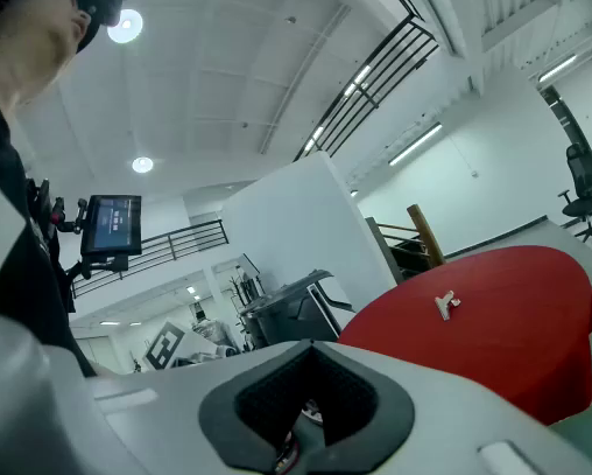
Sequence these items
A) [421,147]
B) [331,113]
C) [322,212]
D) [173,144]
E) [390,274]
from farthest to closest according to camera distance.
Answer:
[173,144] → [331,113] → [421,147] → [322,212] → [390,274]

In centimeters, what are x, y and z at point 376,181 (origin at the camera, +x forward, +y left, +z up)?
(407.0, -199.7, 143.9)

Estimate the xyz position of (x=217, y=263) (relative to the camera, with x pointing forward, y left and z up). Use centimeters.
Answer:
(477.7, 223.7, -69.5)

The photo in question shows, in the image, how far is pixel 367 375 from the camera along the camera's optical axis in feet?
0.194

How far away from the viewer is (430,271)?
0.916m

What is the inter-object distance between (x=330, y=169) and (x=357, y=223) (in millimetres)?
551

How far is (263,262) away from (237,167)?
4.720 m

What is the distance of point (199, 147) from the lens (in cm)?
534.6

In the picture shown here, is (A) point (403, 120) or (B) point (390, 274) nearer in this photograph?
(B) point (390, 274)

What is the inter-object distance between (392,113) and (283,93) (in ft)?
13.038

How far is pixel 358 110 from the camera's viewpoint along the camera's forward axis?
2.867m

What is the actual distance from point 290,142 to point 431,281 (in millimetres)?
7321

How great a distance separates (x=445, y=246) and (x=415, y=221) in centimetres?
159.4

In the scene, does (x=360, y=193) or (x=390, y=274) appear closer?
(x=390, y=274)

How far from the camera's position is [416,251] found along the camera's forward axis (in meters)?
2.484

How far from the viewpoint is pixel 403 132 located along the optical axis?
280.6 cm

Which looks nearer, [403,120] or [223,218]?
[403,120]

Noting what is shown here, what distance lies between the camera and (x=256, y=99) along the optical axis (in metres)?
4.681

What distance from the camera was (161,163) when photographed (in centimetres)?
497.0

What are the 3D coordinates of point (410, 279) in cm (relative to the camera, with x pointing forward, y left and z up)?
(98.7, -75.1, -26.5)

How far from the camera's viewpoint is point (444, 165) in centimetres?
272.6

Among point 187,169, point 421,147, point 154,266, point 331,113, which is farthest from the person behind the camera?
point 187,169

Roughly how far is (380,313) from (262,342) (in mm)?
1389
